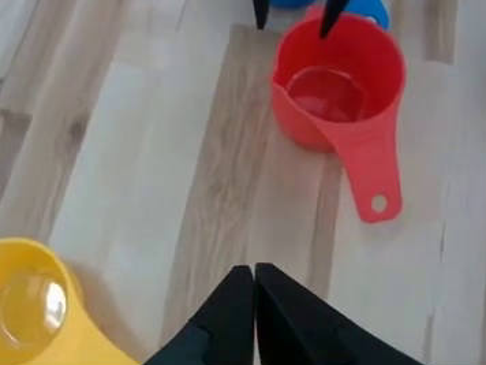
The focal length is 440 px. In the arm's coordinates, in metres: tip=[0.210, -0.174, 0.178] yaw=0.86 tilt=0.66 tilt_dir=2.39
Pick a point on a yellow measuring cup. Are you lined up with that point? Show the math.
Yellow measuring cup: pixel (14, 323)
Spot straight below the gripper: (219, 325)
Gap right in the image ≈ -0.135 m
Gap up in the image ≈ 0.001 m
Image right, in the arm's axes = (cos(yaw), sin(yaw)) = (cos(0.86), sin(0.86)) = (0.652, 0.758)
Image up, in the arm's axes = (-sin(yaw), cos(yaw)) = (-0.758, 0.652)
Move = gap right × image right + gap up × image up = -0.135 × (0.652, 0.758) + 0.001 × (-0.758, 0.652) = (-0.089, -0.102) m
Target = tip + move = (0.210, -0.174) + (-0.089, -0.102) = (0.121, -0.276) m
Distance to move = √((-0.089)² + (-0.102)²) = 0.135 m
Lined up (within 0.02 m)? 0.135 ≥ 0.02, so no
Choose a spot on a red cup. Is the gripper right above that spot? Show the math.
Red cup: pixel (339, 73)
Spot straight below the gripper: (219, 325)
Gap right in the image ≈ 0.090 m
Gap up in the image ≈ 0.183 m
Image right, in the arm's axes = (cos(yaw), sin(yaw)) = (cos(0.86), sin(0.86)) = (0.652, 0.758)
Image up, in the arm's axes = (-sin(yaw), cos(yaw)) = (-0.758, 0.652)
Move = gap right × image right + gap up × image up = 0.090 × (0.652, 0.758) + 0.183 × (-0.758, 0.652) = (-0.080, 0.188) m
Target = tip + move = (0.210, -0.174) + (-0.080, 0.188) = (0.130, 0.014) m
Distance to move = √((-0.080)² + 0.188²) = 0.204 m
Lined up (within 0.02 m)? 0.204 ≥ 0.02, so no
